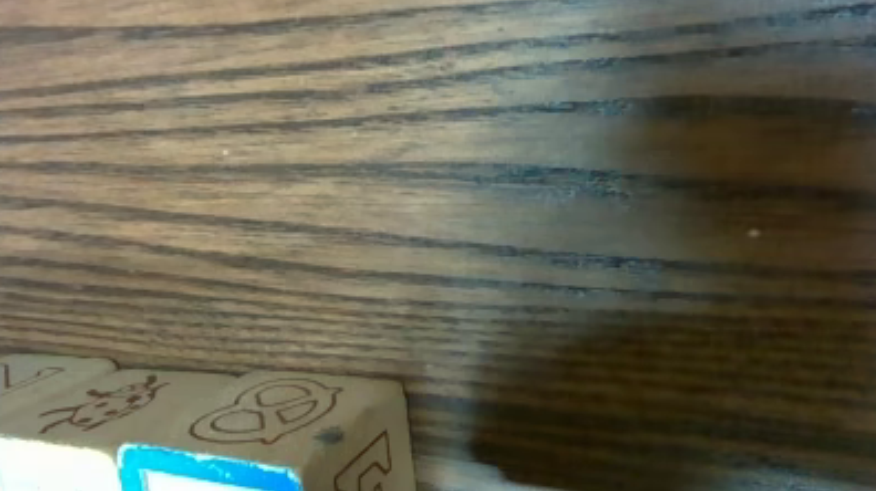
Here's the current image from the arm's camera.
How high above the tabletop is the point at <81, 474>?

3.1 cm

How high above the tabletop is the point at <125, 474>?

3.1 cm

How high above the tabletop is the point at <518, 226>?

0.0 cm

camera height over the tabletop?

9.5 cm

